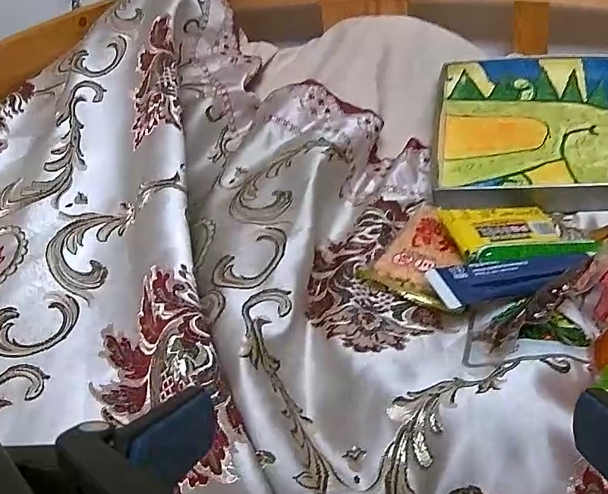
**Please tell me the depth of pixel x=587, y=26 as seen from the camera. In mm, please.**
641 millimetres.

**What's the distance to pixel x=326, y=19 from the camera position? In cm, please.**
73.7 centimetres.

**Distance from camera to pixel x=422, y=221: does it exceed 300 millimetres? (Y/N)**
Y.

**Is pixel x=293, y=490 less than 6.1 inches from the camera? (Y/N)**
N.

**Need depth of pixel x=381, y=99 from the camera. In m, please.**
0.630 metres.

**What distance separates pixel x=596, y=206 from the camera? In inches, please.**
18.0 inches.

